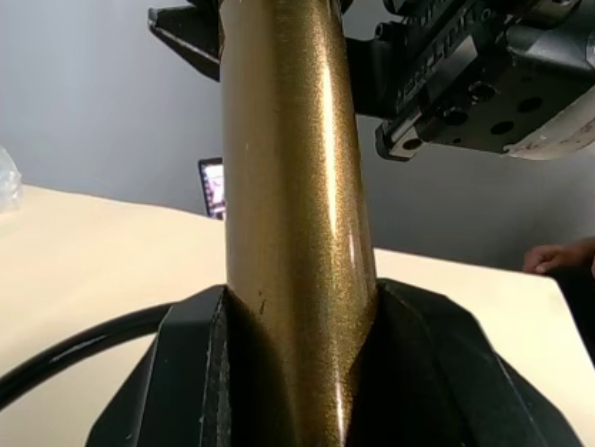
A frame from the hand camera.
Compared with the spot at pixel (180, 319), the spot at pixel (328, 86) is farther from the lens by 2.6 cm.
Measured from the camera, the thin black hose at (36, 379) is 15.2 cm away.
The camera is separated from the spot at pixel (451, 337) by 7.1 cm.
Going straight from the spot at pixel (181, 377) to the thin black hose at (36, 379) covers 10.8 cm.
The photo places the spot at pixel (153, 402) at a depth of 6.3 cm.
